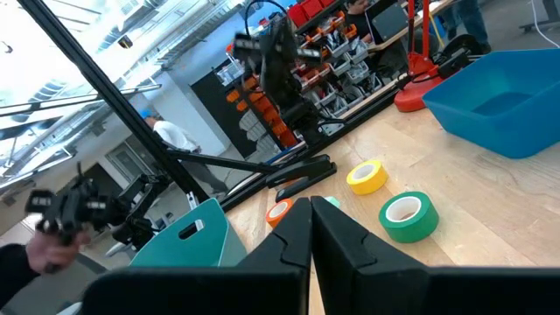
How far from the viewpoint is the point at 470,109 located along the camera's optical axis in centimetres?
46.5

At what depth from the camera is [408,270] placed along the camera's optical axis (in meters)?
0.040

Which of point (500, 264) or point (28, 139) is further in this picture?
point (28, 139)

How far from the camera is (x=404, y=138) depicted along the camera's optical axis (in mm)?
530

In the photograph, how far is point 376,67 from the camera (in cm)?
229.1

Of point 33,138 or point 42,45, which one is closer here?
point 42,45

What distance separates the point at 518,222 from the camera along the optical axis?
0.260 m

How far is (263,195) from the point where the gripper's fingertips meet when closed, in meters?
0.635

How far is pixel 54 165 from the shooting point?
4.707 metres

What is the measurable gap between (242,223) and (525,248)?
0.531 meters

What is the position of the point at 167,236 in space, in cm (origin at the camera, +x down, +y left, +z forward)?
(14.8, 22.0, 54.5)

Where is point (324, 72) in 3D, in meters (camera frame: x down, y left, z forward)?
(-0.711, -0.343, 2.297)

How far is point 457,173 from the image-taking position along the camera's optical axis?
364mm

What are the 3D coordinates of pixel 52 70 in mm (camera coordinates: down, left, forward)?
(-1255, 3212, 3941)

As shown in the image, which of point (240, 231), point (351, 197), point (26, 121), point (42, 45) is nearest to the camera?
point (351, 197)

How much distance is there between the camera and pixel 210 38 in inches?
187.56

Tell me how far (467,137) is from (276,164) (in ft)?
1.548

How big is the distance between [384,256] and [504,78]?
0.522m

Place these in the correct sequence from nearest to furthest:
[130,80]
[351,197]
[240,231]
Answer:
[351,197], [240,231], [130,80]

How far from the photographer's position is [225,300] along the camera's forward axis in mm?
36

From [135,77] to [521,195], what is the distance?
551.4cm

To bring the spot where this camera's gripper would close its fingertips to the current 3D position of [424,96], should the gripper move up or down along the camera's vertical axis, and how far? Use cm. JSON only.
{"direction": "up", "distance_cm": 12.1}

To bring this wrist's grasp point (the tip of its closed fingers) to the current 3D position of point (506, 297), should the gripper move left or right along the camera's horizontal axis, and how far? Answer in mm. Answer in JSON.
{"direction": "right", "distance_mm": 18}

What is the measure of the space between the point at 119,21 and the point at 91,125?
181.7 cm

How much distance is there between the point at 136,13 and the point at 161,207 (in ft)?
9.222

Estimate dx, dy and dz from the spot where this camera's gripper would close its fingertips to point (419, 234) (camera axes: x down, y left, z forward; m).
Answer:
(0.063, -0.139, 0.199)

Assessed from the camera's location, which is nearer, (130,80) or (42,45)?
(42,45)
